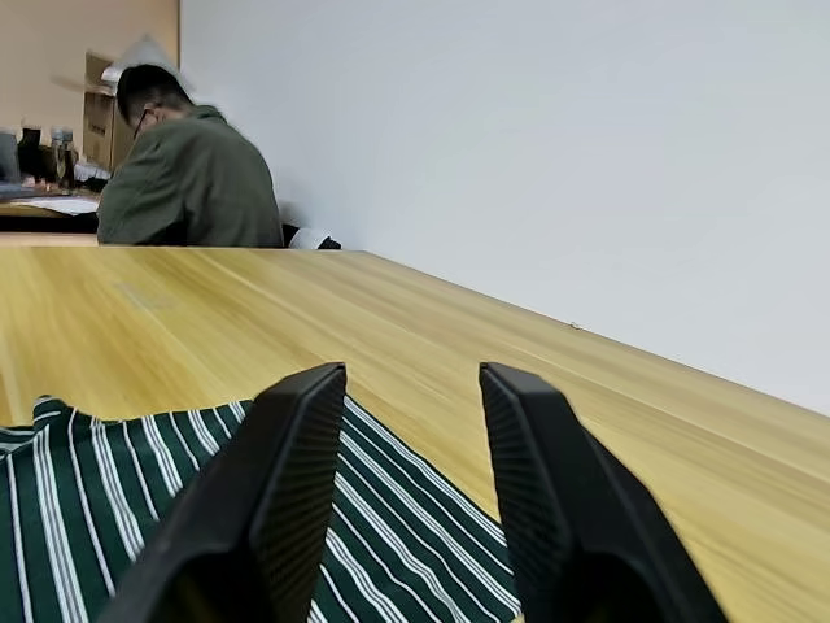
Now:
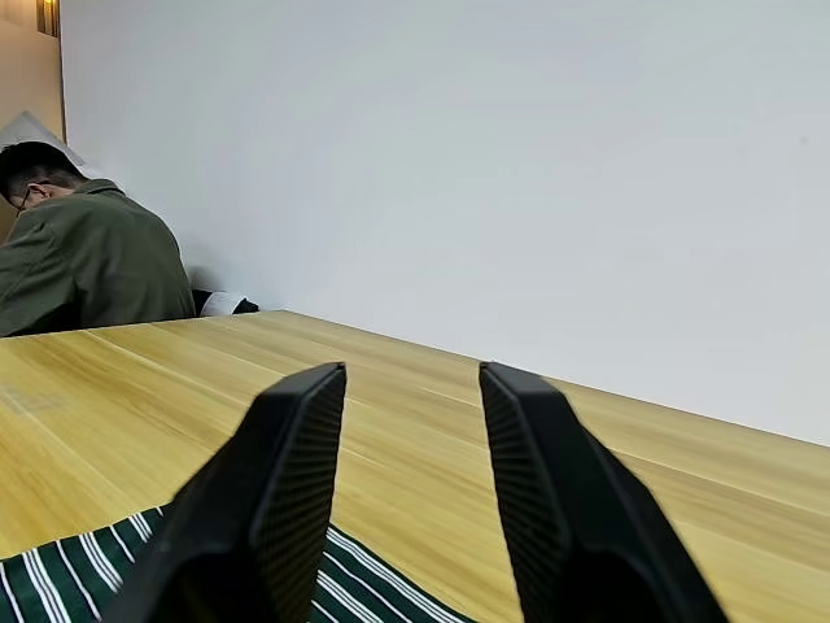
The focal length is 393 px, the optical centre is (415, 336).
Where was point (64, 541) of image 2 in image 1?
[175, 414]
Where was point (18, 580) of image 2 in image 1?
[138, 438]
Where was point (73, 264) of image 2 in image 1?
[182, 185]
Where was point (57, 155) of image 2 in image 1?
[170, 79]
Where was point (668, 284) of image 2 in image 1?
[790, 257]
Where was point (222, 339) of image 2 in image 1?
[307, 270]
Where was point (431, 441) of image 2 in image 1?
hidden
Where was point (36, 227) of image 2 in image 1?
[152, 148]
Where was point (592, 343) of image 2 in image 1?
[685, 314]
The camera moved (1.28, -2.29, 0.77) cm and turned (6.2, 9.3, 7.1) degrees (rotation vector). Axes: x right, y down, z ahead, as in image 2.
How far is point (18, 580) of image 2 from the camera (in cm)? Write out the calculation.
Same point in image 1: (138, 438)
Lens distortion: too large to triangulate
Estimated depth ~ 26.1 cm
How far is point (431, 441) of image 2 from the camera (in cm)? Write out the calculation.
Same point in image 1: hidden, so can't triangulate
Estimated depth ~ 50.7 cm
